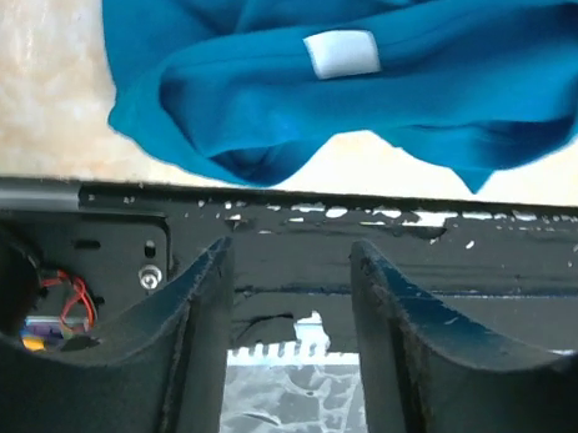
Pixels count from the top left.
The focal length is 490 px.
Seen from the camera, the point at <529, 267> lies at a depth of 335 millimetres.
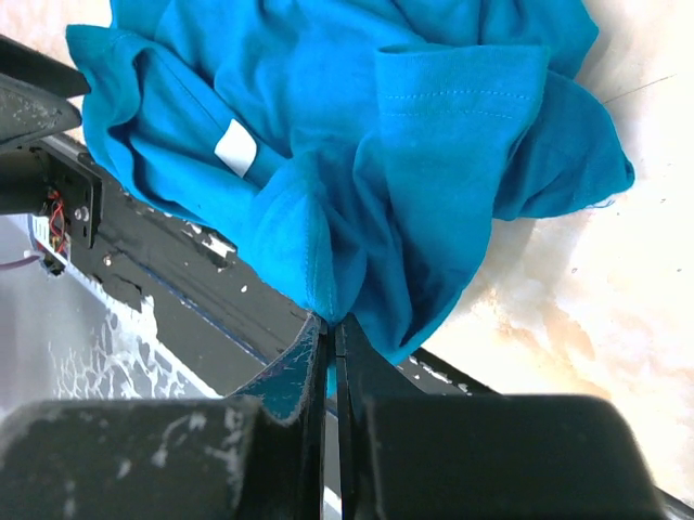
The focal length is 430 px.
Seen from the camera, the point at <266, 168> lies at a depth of 233 millimetres.
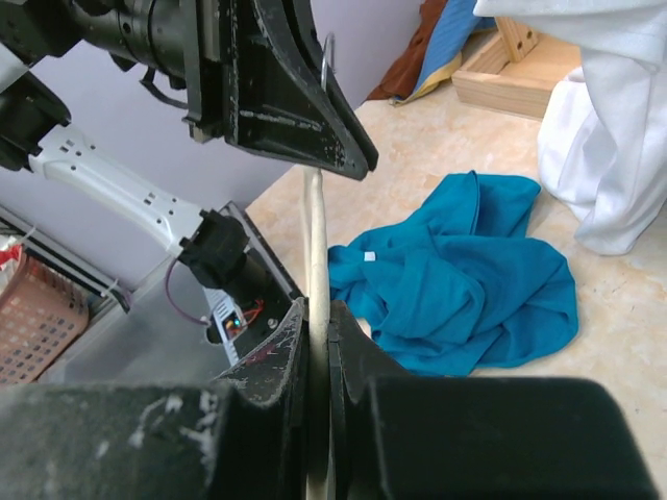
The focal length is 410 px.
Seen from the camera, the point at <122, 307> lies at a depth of 822 millimetres.
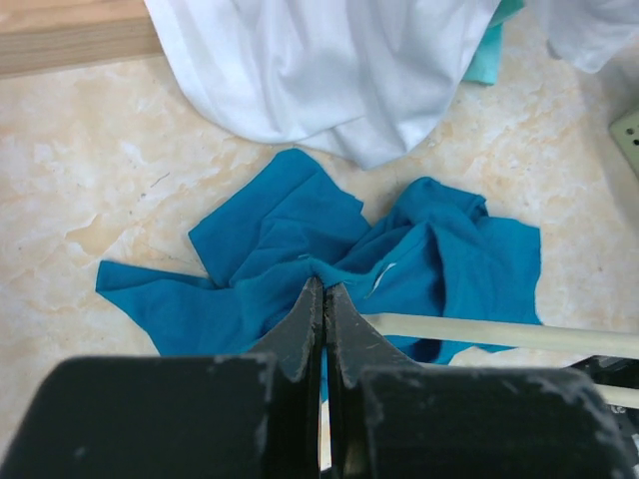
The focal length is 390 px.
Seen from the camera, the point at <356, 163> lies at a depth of 357 millimetres.
